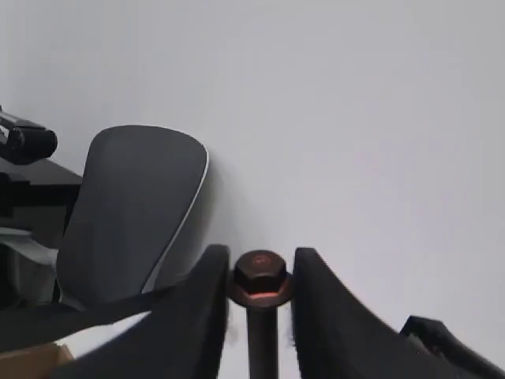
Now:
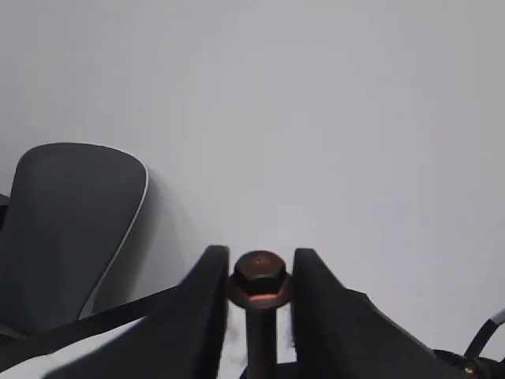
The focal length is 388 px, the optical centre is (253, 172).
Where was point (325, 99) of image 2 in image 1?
[396, 75]
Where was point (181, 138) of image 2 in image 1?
[242, 120]
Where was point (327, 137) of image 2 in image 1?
[397, 118]
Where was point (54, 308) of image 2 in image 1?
[119, 281]
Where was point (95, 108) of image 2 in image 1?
[161, 92]
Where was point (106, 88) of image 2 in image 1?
[171, 72]
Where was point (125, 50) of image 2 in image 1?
[190, 34]
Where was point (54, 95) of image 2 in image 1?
[125, 81]
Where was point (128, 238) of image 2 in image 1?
[188, 219]
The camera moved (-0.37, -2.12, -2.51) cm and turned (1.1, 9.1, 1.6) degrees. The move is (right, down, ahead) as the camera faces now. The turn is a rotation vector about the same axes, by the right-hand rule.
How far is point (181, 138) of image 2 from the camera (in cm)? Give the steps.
Same point in image 1: (242, 120)
Lens distortion: small
Corrected for the turn = (242, 120) rotated by (-1.1, -9.1, -1.6) degrees = (178, 128)
Disparity in y = 128 - 138 = -10 px
Pixels from centre = 128 - 172 = -44 px
Depth = (focal length × move down - pixels from centre × move ahead) / disparity = (388 × (-2.12) - (-44) × (-2.51)) / (-10) = (-822.56 - 110.44) / (-10) = -933 / (-10) = 93.3 cm
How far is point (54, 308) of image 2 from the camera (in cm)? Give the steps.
Same point in image 1: (119, 281)
Lens distortion: small
Corrected for the turn = (119, 281) rotated by (-1.1, -9.1, -1.6) degrees = (48, 302)
Disparity in x = 48 - 54 = -6 px, too small to triangulate
Estimated depth ≈ 91.6 cm
